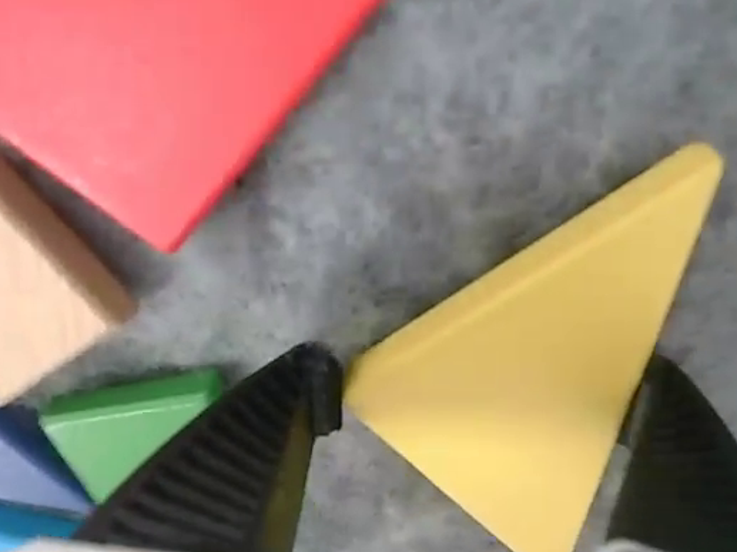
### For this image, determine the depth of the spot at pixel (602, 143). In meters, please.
0.095 meters

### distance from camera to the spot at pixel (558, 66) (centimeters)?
8.9 centimeters

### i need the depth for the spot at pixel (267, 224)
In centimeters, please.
10.7 centimeters

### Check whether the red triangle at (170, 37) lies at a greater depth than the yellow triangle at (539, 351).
No

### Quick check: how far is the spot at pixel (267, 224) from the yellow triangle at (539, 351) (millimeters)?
49 millimeters

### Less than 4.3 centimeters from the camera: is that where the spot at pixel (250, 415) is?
No

